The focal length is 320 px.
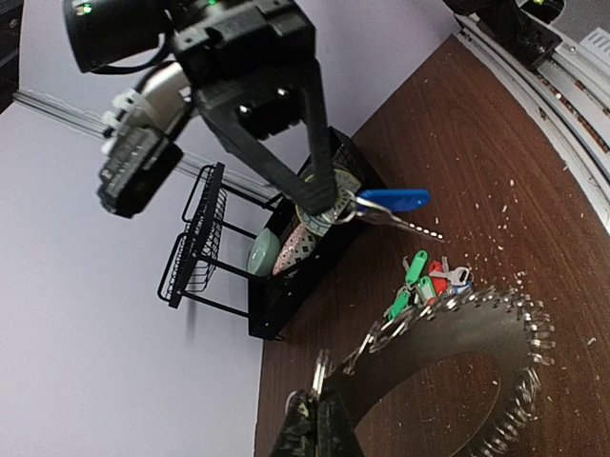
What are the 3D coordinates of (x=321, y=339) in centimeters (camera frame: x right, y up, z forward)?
(1.3, -17.6, 53.6)

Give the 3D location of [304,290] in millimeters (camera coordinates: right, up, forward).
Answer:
(-18, -96, 572)

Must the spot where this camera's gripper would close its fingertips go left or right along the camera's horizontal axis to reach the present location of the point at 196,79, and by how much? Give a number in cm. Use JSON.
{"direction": "left", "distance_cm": 6.0}

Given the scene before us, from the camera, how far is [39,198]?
22.78 inches

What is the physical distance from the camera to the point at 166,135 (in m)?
0.156

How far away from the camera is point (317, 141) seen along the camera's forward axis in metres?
0.154

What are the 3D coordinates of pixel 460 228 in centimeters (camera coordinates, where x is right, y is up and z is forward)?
(17.9, 1.1, 36.5)

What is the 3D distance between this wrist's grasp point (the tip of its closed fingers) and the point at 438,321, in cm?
4.9

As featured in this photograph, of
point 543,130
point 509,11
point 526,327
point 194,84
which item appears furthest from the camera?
point 509,11

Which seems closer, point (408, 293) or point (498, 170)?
point (498, 170)

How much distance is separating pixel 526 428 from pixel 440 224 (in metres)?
0.270

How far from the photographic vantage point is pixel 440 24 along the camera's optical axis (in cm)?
51.5

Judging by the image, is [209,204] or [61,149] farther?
[61,149]

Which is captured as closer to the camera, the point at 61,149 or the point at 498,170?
the point at 498,170

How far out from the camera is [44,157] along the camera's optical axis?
625 mm

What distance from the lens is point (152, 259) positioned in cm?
69.7

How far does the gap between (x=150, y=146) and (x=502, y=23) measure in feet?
1.559

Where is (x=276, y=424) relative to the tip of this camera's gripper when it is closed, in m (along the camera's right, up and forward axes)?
(-0.074, -0.312, 0.457)

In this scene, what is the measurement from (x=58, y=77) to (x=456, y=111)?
37.95 inches

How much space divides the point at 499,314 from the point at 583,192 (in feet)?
0.782

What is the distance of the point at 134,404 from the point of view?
20.13 inches

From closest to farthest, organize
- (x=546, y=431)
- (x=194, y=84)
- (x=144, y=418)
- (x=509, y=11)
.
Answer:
(x=194, y=84) < (x=546, y=431) < (x=509, y=11) < (x=144, y=418)

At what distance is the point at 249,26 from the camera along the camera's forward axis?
121 mm

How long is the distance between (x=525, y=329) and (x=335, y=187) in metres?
0.112

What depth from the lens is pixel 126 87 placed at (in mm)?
671

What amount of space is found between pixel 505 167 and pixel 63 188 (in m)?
0.910

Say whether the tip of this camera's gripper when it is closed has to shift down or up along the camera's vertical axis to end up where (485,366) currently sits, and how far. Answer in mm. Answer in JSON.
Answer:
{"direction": "down", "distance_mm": 76}
